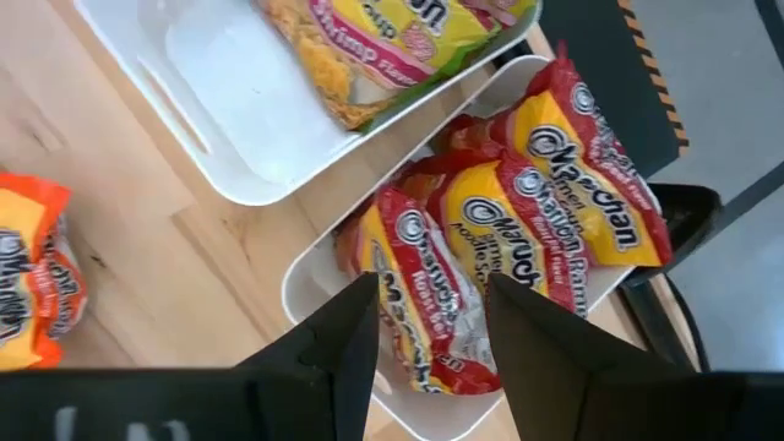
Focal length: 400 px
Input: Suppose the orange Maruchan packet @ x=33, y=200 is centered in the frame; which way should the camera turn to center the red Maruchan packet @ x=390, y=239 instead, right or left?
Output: Right
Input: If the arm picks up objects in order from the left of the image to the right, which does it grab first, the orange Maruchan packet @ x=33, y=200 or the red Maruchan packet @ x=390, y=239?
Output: The orange Maruchan packet
